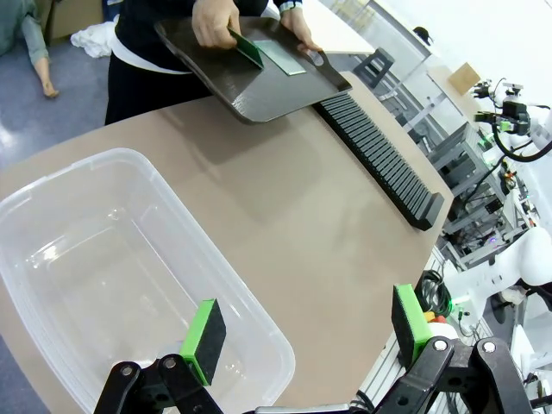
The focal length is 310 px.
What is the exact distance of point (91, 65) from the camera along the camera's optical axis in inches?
63.59

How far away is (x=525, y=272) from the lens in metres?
0.68

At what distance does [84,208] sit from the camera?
1.165ft

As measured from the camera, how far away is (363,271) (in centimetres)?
59.1

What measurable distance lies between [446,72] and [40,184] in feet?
10.64

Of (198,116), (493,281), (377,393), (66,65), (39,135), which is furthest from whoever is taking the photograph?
(66,65)

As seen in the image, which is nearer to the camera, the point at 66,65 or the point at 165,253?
the point at 165,253

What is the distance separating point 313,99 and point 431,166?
601 millimetres

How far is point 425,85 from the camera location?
338.4cm

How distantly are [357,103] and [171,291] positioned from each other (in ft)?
2.61

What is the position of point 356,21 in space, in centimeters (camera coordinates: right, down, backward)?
(103.1, -243.9, -340.5)

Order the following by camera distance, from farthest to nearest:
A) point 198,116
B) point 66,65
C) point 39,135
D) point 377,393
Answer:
point 66,65 > point 39,135 > point 377,393 > point 198,116

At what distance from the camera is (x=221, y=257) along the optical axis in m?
0.33

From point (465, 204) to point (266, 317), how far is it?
2600 mm

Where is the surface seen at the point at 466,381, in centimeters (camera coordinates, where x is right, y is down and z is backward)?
(6.3, 5.6, -7.9)

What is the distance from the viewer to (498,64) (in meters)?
2.71

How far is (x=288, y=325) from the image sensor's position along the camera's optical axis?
45.0 centimetres

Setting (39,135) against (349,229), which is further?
(39,135)

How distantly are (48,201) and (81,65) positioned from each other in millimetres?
1865

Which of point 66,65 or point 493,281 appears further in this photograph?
point 66,65

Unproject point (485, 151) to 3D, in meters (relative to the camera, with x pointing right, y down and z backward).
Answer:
(1.856, -0.535, -2.313)

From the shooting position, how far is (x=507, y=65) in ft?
8.63

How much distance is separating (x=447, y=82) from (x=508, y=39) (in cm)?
152.3
